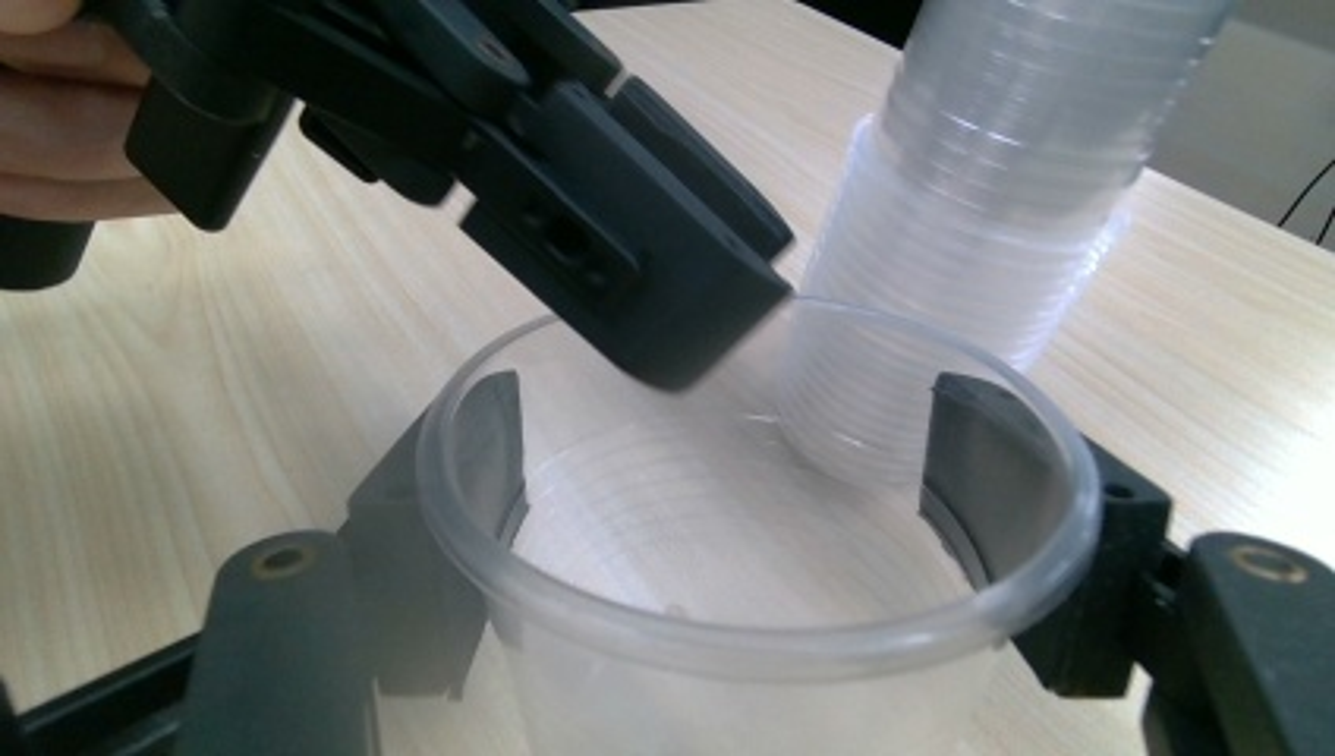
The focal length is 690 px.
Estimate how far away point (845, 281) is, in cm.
18.4
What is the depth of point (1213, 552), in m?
0.07
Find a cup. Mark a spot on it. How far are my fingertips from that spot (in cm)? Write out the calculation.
Where the fingertips would meet: pixel (720, 417), depth ≈ 11.2 cm
Cup: pixel (738, 606), depth ≈ 18.0 cm
Ahead = object depth - fingertip depth = 18.0 - 11.2 = 6.8 cm
Right of the fingertips ≈ 1.0 cm
Down from the fingertips ≈ 5.4 cm
Distance = sqrt(ahead^2 + right^2 + down^2) = sqrt(6.8^2 + 1.0^2 + 5.4^2) = 8.7 cm
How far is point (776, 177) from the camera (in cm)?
35.7
